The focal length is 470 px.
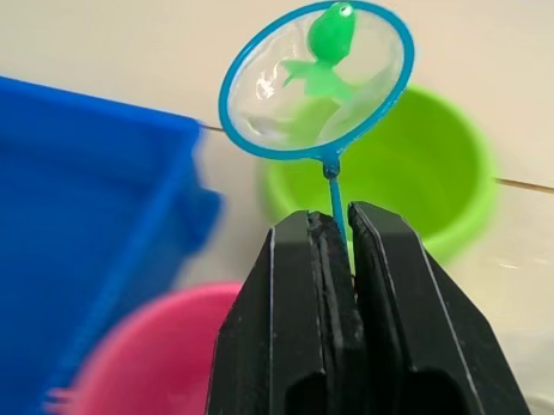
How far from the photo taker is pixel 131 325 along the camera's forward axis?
179 mm

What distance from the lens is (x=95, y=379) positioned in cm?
16.9

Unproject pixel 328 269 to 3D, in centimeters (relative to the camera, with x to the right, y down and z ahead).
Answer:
(0.8, 0.9, 7.1)

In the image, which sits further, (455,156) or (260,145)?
(455,156)

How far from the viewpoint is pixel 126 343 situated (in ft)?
0.58

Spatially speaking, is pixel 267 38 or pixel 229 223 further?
pixel 229 223

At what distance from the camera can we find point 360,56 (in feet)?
0.54

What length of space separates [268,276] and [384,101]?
4.03 inches

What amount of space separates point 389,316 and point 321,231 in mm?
22

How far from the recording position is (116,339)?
176 mm

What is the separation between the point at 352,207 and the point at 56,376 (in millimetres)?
148

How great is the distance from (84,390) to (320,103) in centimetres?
12.9

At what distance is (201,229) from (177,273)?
28 millimetres

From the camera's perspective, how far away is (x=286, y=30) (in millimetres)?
179

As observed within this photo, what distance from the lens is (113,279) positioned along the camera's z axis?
0.20 metres

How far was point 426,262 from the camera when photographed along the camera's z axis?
0.07 m

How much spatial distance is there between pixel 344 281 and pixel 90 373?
13.5cm

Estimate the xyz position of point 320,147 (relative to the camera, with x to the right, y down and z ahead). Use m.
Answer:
(0.015, -0.020, 0.159)

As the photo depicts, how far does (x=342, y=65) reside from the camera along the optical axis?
167 millimetres

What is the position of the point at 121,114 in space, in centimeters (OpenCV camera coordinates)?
(-8.5, -5.2, 26.1)

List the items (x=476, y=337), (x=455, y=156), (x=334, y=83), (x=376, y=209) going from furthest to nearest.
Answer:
(x=455, y=156) → (x=334, y=83) → (x=376, y=209) → (x=476, y=337)

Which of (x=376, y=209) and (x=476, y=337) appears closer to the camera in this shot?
(x=476, y=337)

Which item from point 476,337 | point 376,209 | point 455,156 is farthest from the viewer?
point 455,156
